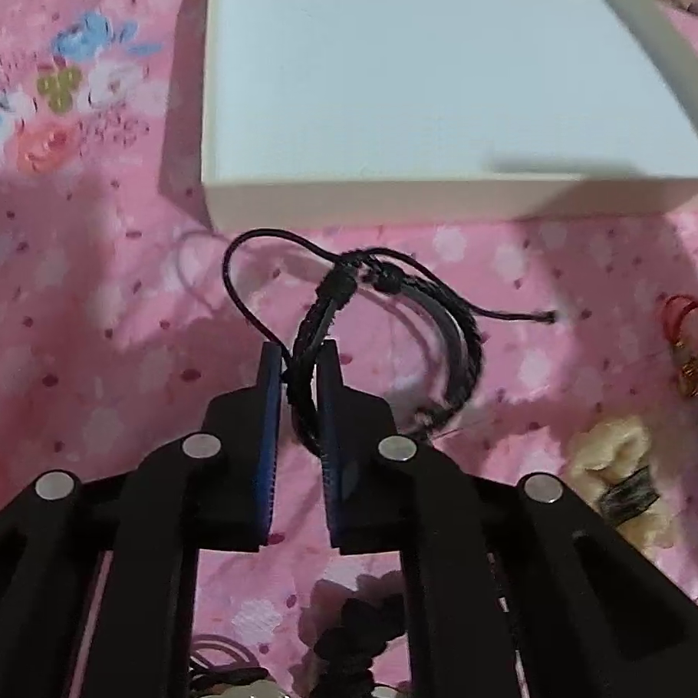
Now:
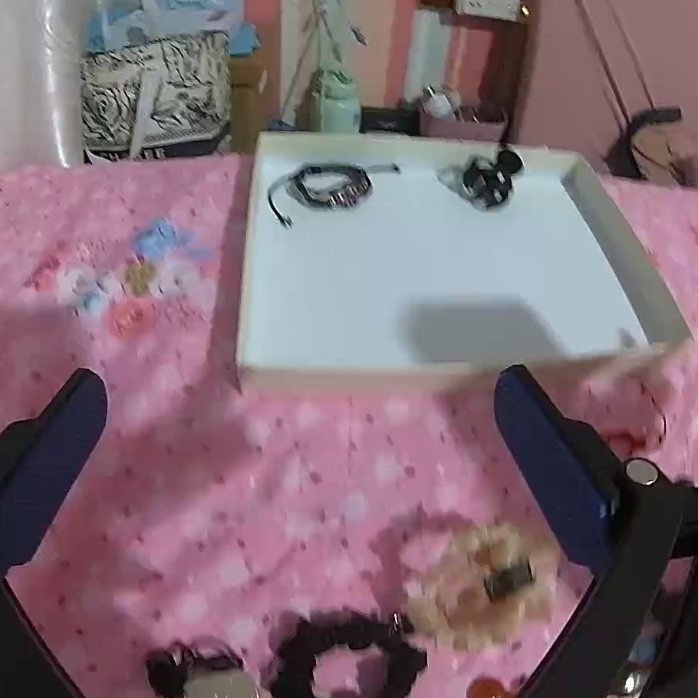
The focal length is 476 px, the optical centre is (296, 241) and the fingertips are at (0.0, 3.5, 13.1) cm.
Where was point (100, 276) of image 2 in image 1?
[6, 95]
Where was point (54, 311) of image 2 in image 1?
out of view
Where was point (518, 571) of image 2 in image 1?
[640, 485]
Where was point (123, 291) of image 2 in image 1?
[36, 108]
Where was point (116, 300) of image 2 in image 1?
[25, 121]
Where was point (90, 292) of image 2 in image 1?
out of view
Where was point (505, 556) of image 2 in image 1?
[629, 463]
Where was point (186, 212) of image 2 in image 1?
[123, 1]
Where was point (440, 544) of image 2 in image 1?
[534, 449]
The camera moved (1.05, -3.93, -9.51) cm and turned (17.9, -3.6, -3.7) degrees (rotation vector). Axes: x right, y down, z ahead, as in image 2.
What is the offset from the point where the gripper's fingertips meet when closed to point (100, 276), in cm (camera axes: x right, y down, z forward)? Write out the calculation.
In image 1: (6, 95)
Lens distortion: too large to triangulate
Depth by eye ~ 31.3 cm
Right of the camera ~ -13.8 cm
Down from the camera ~ 2.5 cm
From the fingertips = (right, down, depth) - fingertips = (-13.8, 2.5, 31.3) - (0.0, 3.5, 13.1) = (-13.8, -1.0, 18.2) cm
Between the fingers? no
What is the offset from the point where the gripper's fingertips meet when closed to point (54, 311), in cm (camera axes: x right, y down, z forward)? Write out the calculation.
In image 1: out of view, so can't triangulate
Depth by eye ~ 28.9 cm
Right of the camera ~ -16.4 cm
Down from the camera ~ 4.7 cm
From the fingertips = (right, down, depth) - fingertips = (-16.4, 4.7, 28.9) - (0.0, 3.5, 13.1) = (-16.4, 1.2, 15.8) cm
Between the fingers? no
